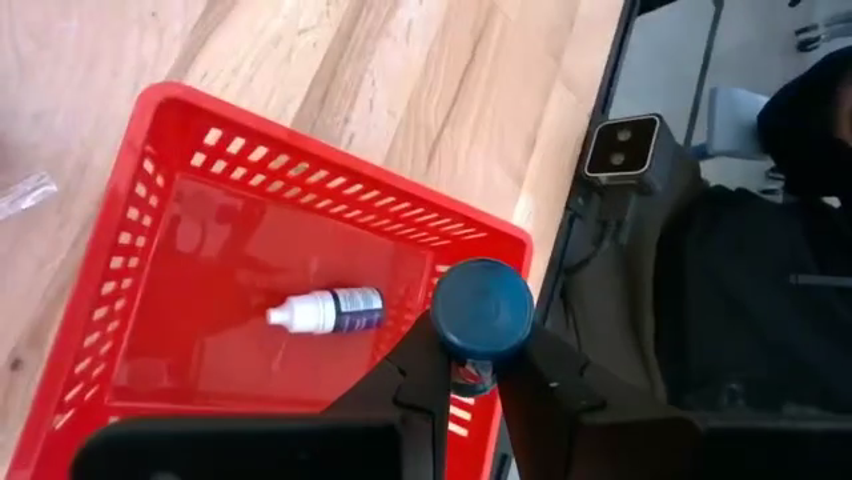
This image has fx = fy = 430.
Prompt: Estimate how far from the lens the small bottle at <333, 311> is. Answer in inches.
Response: 7.0 inches

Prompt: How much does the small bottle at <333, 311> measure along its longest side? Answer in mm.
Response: 48 millimeters

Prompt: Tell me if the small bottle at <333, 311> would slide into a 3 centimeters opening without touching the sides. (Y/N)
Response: Y

